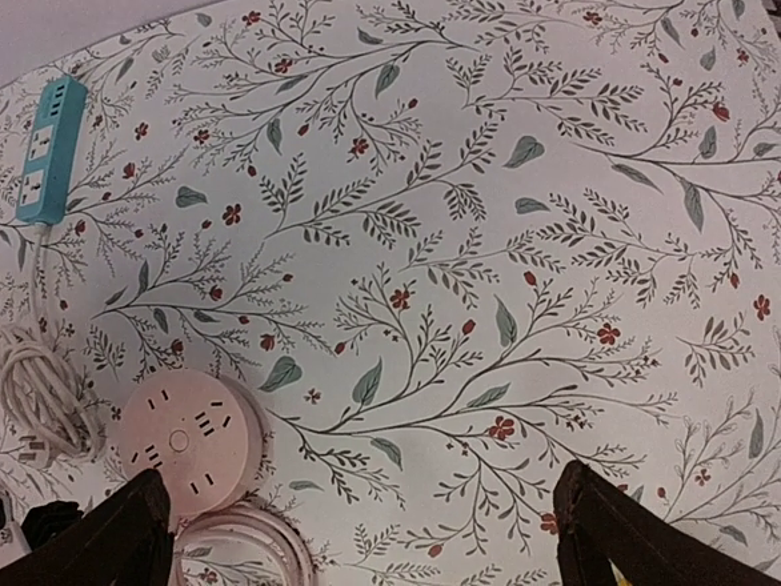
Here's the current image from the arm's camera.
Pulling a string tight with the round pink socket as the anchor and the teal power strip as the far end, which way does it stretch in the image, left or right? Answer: Left
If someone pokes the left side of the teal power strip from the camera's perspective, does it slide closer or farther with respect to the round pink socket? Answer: Closer
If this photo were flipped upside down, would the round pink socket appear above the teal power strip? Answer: Yes
